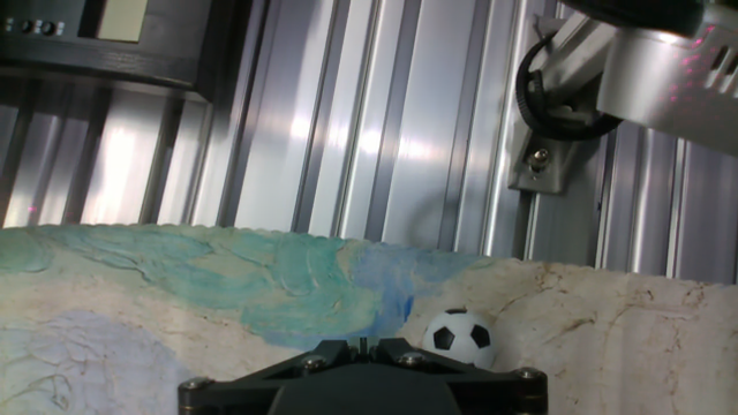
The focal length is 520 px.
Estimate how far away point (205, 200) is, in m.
0.28
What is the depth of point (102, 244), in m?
0.27
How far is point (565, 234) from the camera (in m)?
0.28
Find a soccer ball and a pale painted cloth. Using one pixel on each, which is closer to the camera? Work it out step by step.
Soccer ball: pixel (458, 338), depth ≈ 24.0 cm
Pale painted cloth: pixel (150, 311), depth ≈ 26.7 cm
Comparison: 24.0 < 26.7
Closer: soccer ball
